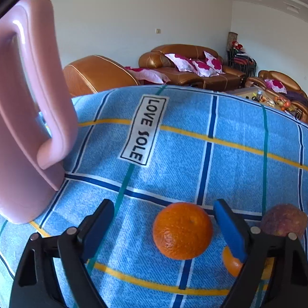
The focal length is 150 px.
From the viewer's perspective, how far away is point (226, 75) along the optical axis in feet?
7.045

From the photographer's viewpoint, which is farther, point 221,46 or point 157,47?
point 221,46

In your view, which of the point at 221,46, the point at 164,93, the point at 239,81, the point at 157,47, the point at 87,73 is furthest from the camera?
the point at 221,46

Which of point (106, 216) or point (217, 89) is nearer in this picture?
point (106, 216)

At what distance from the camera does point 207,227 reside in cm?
8.9

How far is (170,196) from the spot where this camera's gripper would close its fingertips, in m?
0.012

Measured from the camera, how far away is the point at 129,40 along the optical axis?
1635mm

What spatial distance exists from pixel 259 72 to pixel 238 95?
241.9cm

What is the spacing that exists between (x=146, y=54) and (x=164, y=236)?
239.1 cm

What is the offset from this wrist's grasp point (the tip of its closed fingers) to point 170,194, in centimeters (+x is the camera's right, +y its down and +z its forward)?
(0.8, -0.2, 1.0)

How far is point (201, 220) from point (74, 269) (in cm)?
8.5

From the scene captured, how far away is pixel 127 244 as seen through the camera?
10.4 cm

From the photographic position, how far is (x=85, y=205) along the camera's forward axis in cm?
13.0

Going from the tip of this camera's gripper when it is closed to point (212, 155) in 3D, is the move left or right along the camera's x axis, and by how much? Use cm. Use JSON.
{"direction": "right", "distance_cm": 5.6}

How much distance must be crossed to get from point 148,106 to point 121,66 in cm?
81.2

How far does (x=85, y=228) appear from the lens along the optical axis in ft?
0.226

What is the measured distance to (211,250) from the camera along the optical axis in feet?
0.322

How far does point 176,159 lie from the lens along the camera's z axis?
0.497 ft

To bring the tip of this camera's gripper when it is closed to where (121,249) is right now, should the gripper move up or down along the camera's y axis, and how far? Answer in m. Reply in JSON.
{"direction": "down", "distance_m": 0.037}

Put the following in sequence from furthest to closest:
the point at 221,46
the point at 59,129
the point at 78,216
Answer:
1. the point at 221,46
2. the point at 78,216
3. the point at 59,129

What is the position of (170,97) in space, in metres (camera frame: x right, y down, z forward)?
(0.020, -0.074, 0.180)

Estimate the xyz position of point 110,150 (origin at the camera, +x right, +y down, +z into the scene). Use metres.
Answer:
(-0.051, -0.004, 0.166)

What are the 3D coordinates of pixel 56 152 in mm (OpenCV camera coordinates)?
(-86, -3, 106)

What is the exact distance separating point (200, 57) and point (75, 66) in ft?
7.519

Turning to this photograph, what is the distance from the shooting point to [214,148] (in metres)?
0.154

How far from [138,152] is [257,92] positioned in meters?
1.737

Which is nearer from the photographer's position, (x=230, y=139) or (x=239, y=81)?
(x=230, y=139)
